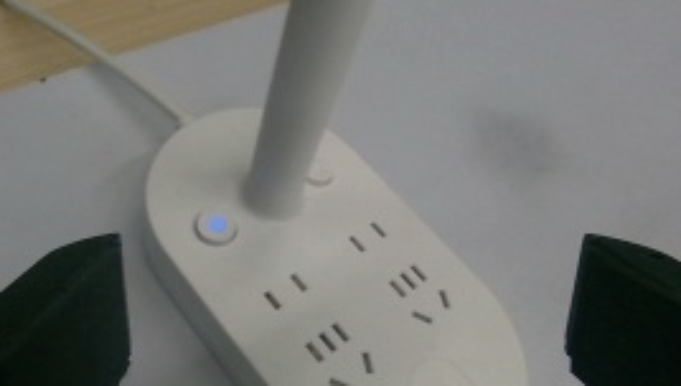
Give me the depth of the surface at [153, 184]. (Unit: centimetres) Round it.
Approximately 21 cm.
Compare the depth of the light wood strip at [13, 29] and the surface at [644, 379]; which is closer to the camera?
The surface at [644, 379].
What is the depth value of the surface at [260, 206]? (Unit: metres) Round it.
Approximately 0.21 m.
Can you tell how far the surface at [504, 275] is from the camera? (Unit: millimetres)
Approximately 274 mm.
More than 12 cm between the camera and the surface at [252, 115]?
Yep.
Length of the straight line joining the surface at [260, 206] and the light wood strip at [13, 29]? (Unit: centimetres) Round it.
Approximately 21 cm.
